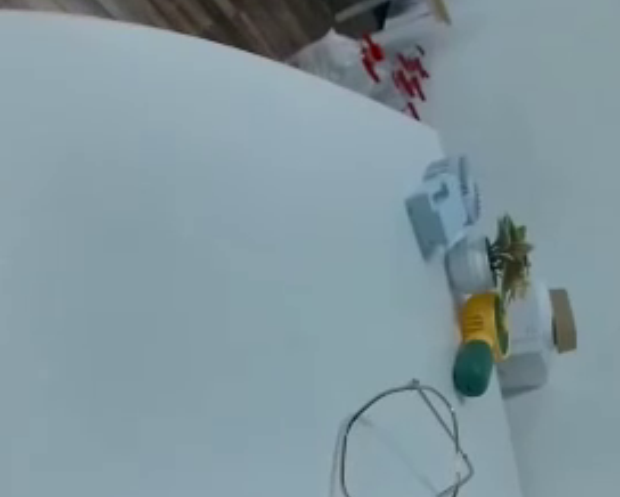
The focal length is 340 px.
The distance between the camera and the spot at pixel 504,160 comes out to 1.32 metres.
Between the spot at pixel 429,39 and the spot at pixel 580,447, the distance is 2.70 metres.
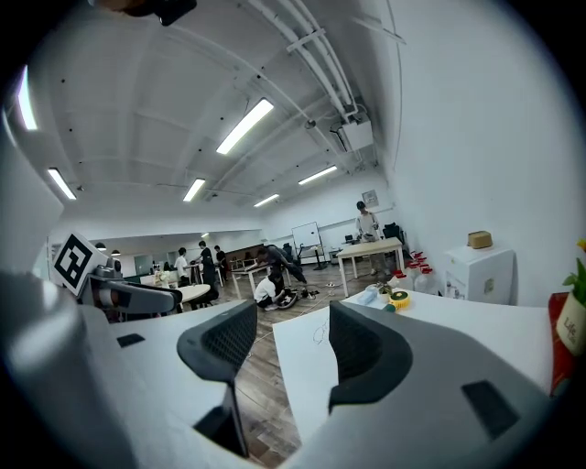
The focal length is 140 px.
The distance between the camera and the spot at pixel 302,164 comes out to 4.25 metres.
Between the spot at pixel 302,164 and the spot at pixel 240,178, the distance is 2.13 metres.
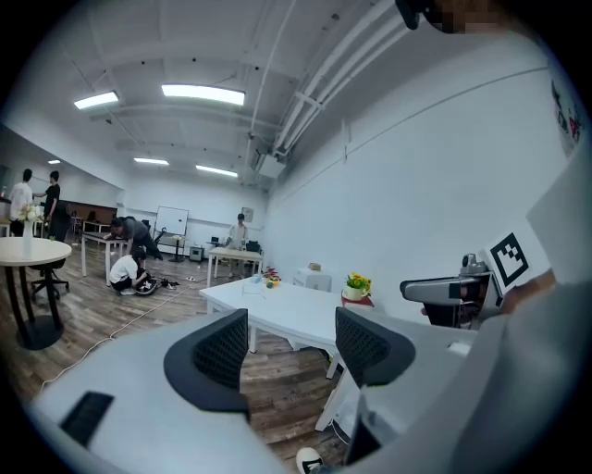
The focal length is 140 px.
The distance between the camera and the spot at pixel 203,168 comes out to 3.50 metres.
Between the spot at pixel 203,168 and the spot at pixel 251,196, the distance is 2.19 metres.
